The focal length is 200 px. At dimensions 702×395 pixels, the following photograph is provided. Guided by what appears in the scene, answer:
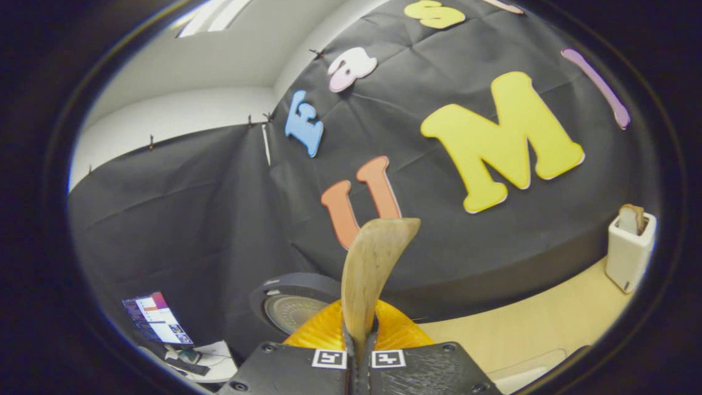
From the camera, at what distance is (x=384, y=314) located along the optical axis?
9.9 centimetres

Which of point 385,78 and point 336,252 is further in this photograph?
point 336,252

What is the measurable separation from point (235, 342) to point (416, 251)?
97.4 centimetres

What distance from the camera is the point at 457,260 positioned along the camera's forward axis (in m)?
0.486

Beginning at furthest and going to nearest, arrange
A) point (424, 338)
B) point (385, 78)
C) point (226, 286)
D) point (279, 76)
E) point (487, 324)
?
point (279, 76)
point (226, 286)
point (385, 78)
point (487, 324)
point (424, 338)

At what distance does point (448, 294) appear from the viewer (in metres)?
0.510

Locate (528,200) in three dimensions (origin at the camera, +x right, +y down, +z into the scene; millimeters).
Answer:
(425, -11, 352)

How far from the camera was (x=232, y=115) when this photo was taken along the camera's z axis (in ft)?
4.997

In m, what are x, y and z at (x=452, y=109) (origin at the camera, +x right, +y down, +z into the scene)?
(0.262, -0.274, 0.447)

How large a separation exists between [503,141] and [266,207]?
39.71 inches

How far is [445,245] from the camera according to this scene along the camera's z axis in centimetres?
50.9

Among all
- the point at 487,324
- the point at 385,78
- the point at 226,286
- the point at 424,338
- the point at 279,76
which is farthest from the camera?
the point at 279,76

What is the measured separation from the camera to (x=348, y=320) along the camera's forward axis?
0.084 metres

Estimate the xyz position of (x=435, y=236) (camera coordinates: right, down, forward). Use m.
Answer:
(0.238, 0.119, 0.529)

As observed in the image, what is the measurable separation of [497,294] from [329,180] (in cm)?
73.8

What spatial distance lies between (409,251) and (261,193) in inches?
30.91

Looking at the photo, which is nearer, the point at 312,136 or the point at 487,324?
the point at 487,324

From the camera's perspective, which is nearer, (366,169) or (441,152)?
(441,152)

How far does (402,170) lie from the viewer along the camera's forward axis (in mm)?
582

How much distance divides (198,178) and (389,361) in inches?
44.40

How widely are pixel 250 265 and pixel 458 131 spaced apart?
972 millimetres

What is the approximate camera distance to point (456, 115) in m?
0.443

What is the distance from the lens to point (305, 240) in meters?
0.897
